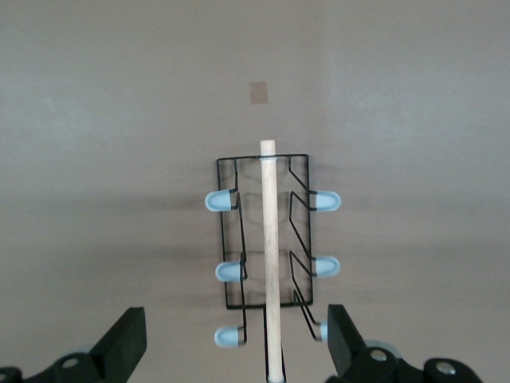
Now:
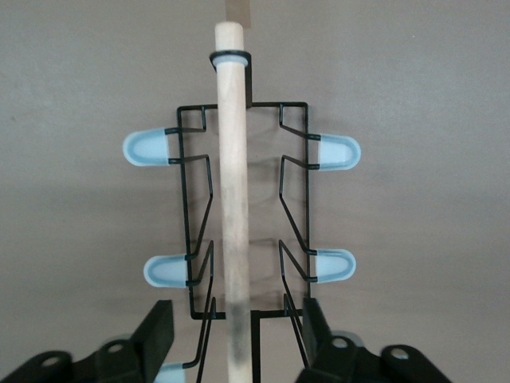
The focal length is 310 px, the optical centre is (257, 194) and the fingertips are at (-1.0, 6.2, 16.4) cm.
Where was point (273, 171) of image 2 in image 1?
[285, 201]
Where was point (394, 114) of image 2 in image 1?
[369, 160]
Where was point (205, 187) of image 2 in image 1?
[236, 213]
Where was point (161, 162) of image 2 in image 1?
[227, 208]
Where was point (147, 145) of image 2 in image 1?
[218, 199]
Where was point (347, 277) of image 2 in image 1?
[334, 273]
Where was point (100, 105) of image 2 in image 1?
[162, 157]
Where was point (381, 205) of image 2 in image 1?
[361, 224]
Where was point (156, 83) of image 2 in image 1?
[201, 141]
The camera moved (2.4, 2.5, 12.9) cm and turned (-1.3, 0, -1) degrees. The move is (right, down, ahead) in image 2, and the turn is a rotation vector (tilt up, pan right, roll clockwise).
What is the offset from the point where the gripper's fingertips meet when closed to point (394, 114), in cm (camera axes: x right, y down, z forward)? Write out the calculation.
In image 1: (369, 160)
Lens distortion: small
Corrected for the turn = (369, 160) rotated by (1.3, 0, 1) degrees = (370, 155)
Disparity in y = 155 - 114 = 41 px
Pixels from centre = 155 - 194 = -39 px
Depth = (focal length * move down - pixels from centre * move ahead) / disparity = (310 * 2.5 - (-39) * 12.9) / 41 = (775 - (-503.1)) / 41 = 1278.1 / 41 = 31.2 cm
Right of the camera ≈ 13.9 cm
Down from the camera ≈ -8.2 cm
Offset = (right, down, depth) - fingertips = (13.9, -8.2, 31.2) - (-1.0, 6.2, 16.4) = (14.9, -14.4, 14.8) cm
Between the fingers? no
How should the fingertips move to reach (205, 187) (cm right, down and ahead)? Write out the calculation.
In image 1: (236, 213)
Lens distortion: small
Corrected for the turn = (236, 213) rotated by (1.3, 0, 1) degrees = (236, 206)
Disparity in x = 236 - 205 = 31 px
Pixels from centre = 236 - 257 = -21 px
Depth = (focal length * move right - pixels from centre * move ahead) / disparity = (310 * 2.4 - (-21) * 12.9) / 31 = (744 - (-270.9)) / 31 = 1014.9 / 31 = 32.7 cm
Right of the camera = (x - centre x) * depth / focal length = (205 - 257) * 32.7 / 310 = -5.5 cm
Down from the camera = (y - centre y) * depth / focal length = (187 - 194) * 32.7 / 310 = -0.7 cm
Offset = (right, down, depth) - fingertips = (-5.5, -0.7, 32.7) - (-1.0, 6.2, 16.4) = (-4.5, -6.9, 16.3) cm
Between the fingers? no
